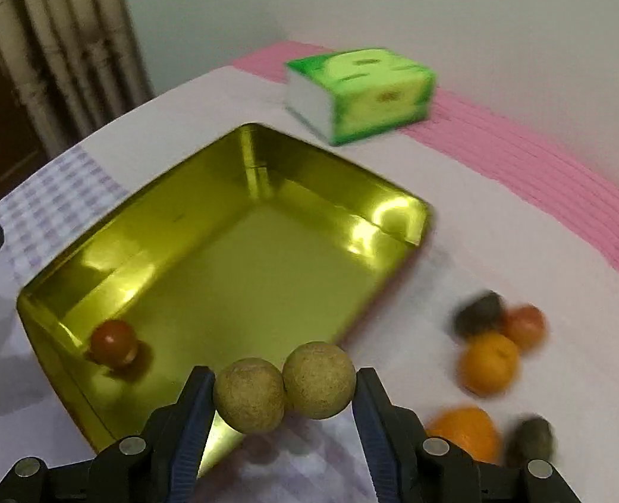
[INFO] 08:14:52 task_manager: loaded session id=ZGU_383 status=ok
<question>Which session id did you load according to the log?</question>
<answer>The loaded session id is ZGU_383.</answer>
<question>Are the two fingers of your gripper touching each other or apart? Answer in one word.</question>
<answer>Apart</answer>
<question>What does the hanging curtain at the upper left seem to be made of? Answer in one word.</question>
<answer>Fabric</answer>
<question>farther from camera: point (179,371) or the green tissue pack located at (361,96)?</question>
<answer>green tissue pack located at (361,96)</answer>
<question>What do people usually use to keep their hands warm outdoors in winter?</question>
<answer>Gloves or mittens</answer>
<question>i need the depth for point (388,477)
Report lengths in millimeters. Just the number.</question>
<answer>70</answer>
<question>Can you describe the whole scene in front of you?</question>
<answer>A shiny gold-coloured rectangular tray sits on a table with a small reddish round item inside it, and two brownish round items are in front of it, between my gripper's fingers. Several orange, red and dark round items lie on the right, and a green and white box stands behind the tray. A pink striped cloth runs along the far side of the table, with a curtain at the upper left.</answer>
